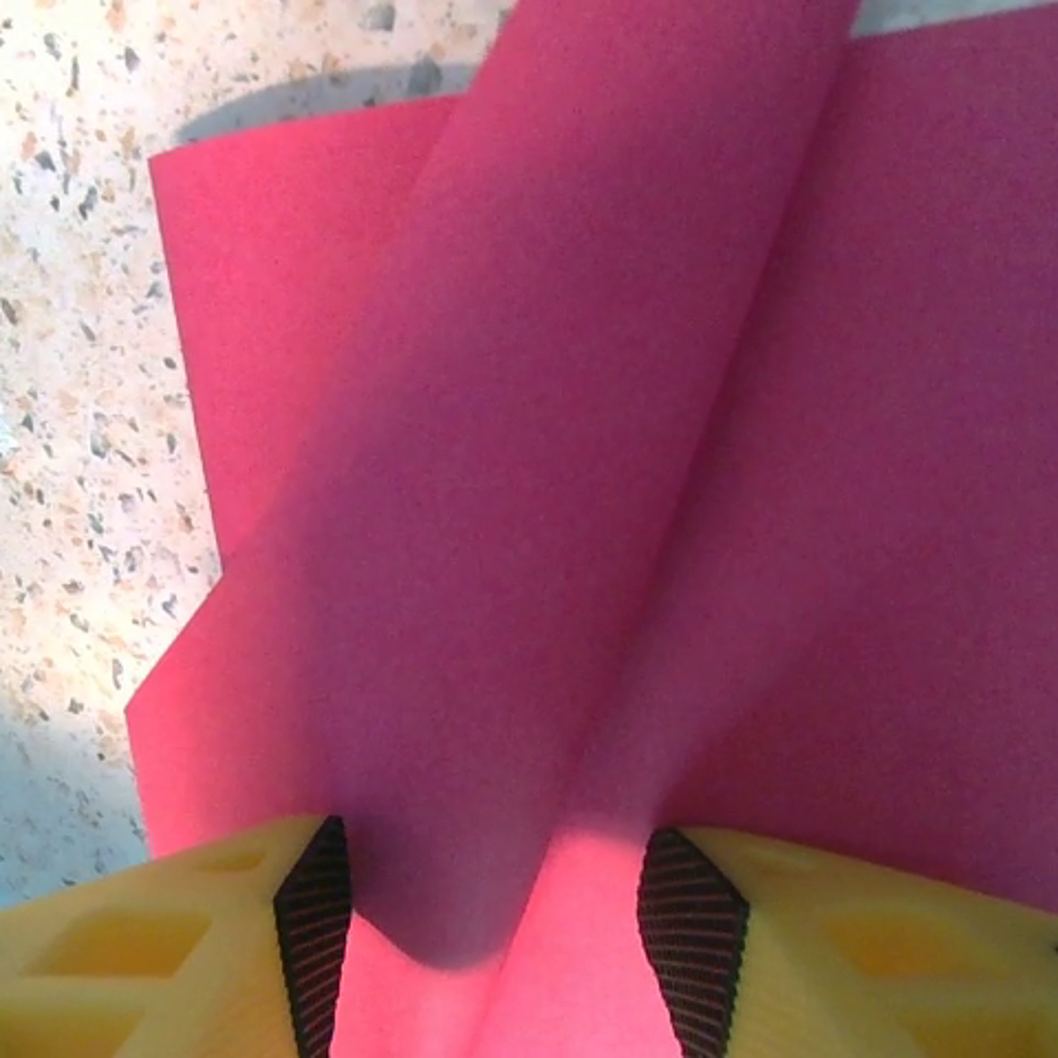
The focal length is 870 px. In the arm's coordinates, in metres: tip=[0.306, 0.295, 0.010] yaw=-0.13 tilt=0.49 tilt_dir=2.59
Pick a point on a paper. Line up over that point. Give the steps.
Paper: at (697, 402)
Spot straight below the gripper: (517, 848)
Gap right in the picture: about 0.017 m
Gap up in the picture: about 0.049 m
Picture right, in the arm's axes = (cos(yaw), sin(yaw)) = (cos(-0.13), sin(-0.13)) = (0.992, -0.130)
Picture up, in the arm's axes = (-sin(yaw), cos(yaw)) = (0.130, 0.992)
Move = gap right * picture right + gap up * picture up = 0.017 * (0.992, -0.130) + 0.049 * (0.130, 0.992) = (0.023, 0.046) m
New position = tip + move = (0.306, 0.295) + (0.023, 0.046) = (0.329, 0.341) m
Distance to move = sqrt(0.023^2 + 0.046^2) = 0.051 m
Already lined up (within 0.02 m)? 0.051 >= 0.02, so no
